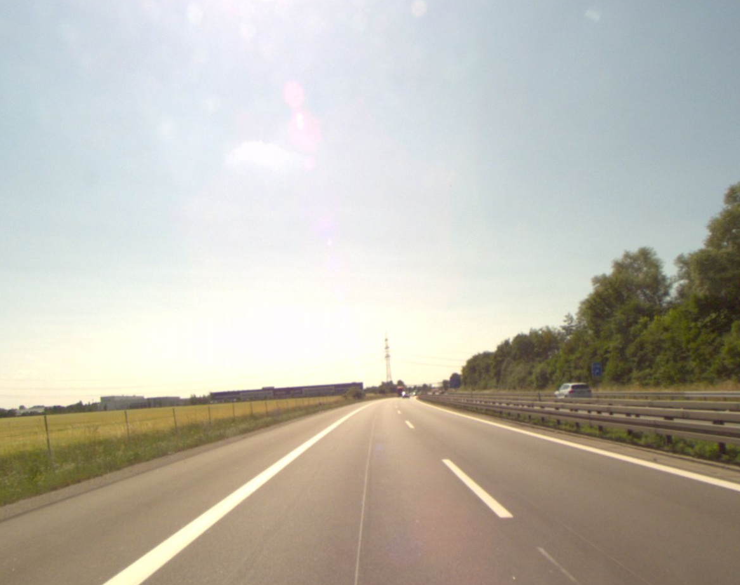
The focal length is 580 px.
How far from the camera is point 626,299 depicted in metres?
71.6

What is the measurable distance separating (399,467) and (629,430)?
603 centimetres

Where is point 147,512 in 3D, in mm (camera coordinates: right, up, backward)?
(-3290, -3227, -8033)

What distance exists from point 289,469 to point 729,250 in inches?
1835

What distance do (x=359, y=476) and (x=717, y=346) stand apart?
4309 centimetres

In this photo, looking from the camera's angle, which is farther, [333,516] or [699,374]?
[699,374]

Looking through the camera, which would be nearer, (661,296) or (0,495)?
(0,495)

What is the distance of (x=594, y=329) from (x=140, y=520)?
73.0 meters

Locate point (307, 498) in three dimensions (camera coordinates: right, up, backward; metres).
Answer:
(-1.00, -3.29, -8.82)

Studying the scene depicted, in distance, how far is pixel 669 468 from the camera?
1064cm

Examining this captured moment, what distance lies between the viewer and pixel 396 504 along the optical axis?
26.6ft

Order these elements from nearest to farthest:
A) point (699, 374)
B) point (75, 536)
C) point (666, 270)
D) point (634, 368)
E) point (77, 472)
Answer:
1. point (75, 536)
2. point (77, 472)
3. point (699, 374)
4. point (634, 368)
5. point (666, 270)

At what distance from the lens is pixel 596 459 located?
39.8ft

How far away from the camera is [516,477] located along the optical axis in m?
10.0

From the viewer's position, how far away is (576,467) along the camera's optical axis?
1085 centimetres

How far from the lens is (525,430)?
20963 mm

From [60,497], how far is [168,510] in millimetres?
3507

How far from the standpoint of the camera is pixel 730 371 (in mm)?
41276

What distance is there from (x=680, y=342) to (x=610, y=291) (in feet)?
82.3

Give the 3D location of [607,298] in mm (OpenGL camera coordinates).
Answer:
(29693, -1117, -73624)

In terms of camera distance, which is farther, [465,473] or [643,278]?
[643,278]

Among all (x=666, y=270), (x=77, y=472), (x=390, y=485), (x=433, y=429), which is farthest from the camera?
(x=666, y=270)

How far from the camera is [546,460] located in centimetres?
1226
